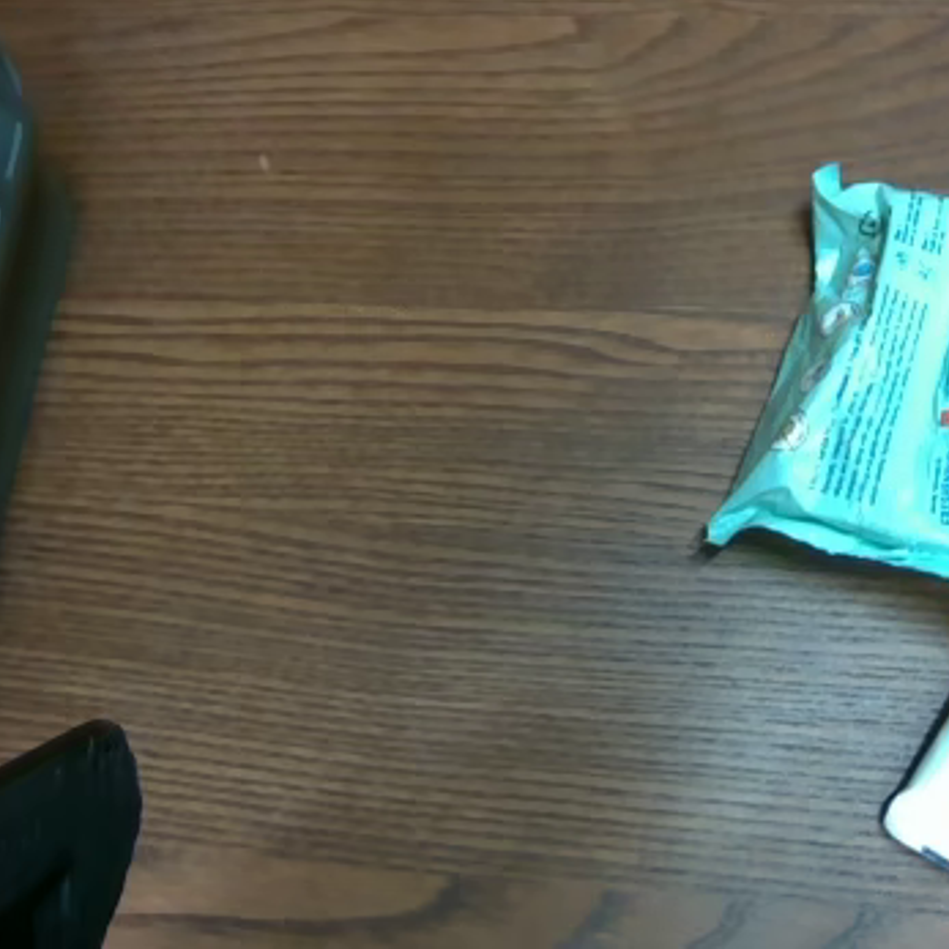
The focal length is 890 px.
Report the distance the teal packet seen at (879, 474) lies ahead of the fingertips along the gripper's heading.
The forward offset of the teal packet seen at (879, 474) from the gripper's fingertips along the gripper's axis is 12.4 centimeters.
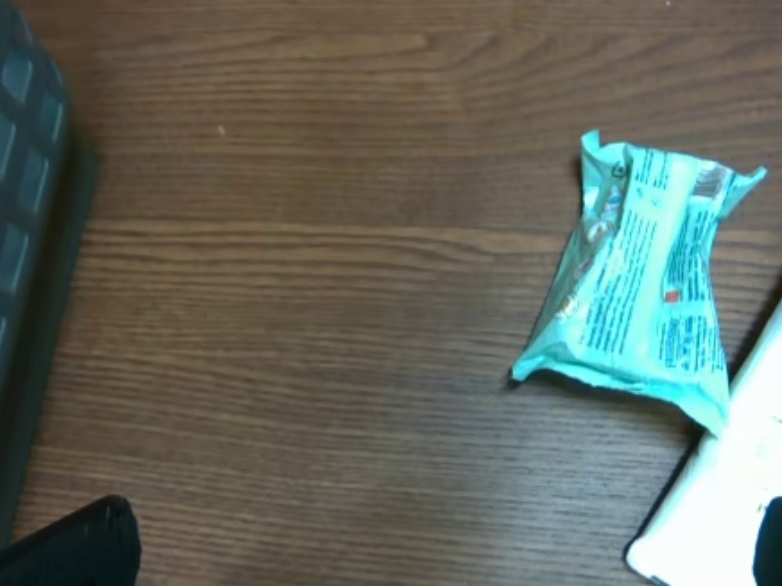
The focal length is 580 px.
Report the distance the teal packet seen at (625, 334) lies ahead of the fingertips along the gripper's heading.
The forward offset of the teal packet seen at (625, 334) from the gripper's fingertips along the gripper's axis is 12.4 centimeters.
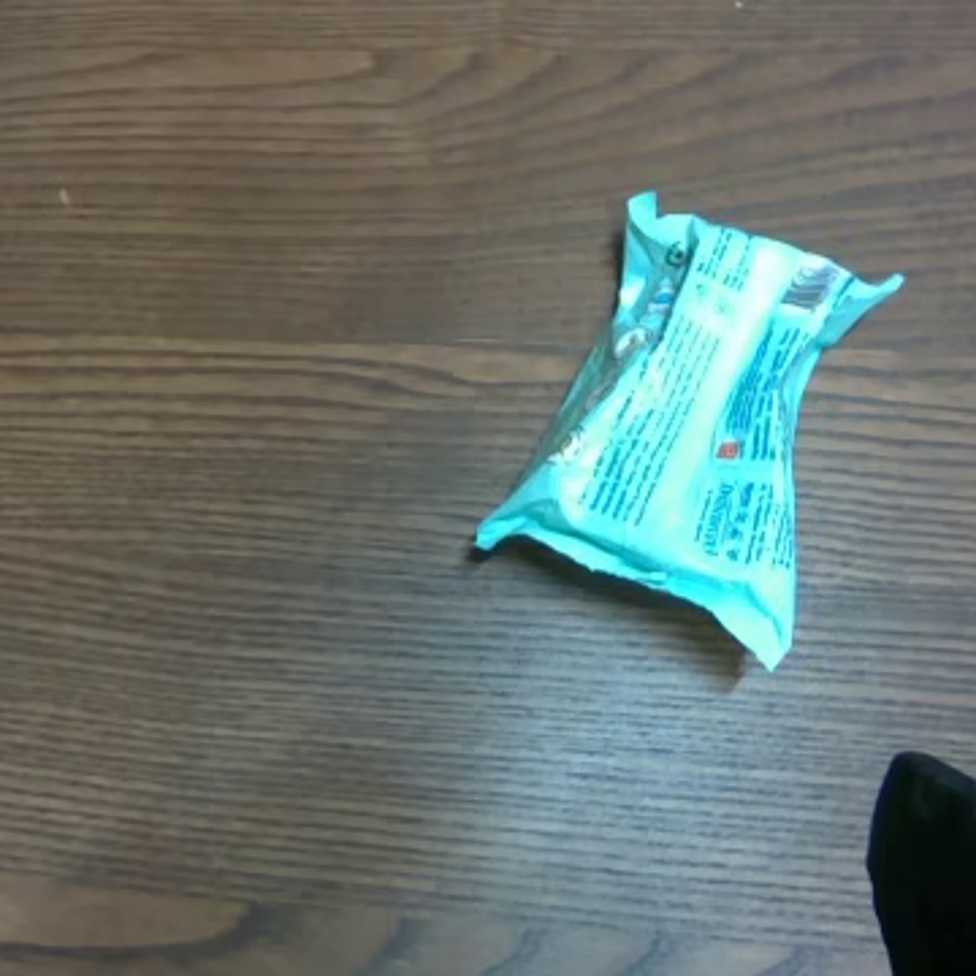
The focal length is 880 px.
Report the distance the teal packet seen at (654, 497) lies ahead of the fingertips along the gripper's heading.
The forward offset of the teal packet seen at (654, 497) from the gripper's fingertips along the gripper's axis is 12.6 centimeters.
